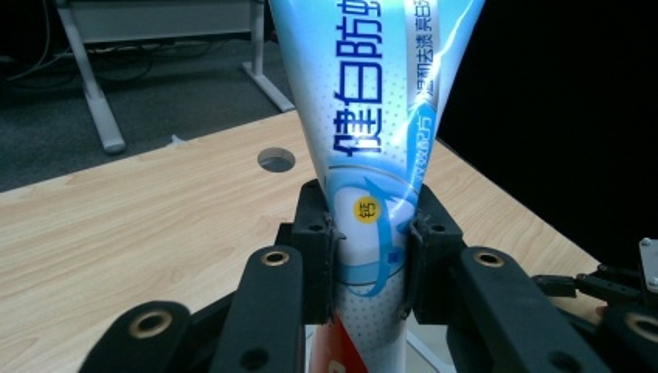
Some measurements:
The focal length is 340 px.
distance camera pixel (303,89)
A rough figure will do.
0.08 m
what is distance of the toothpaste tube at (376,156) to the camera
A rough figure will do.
0.08 m
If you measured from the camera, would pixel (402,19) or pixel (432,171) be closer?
Pixel (402,19)
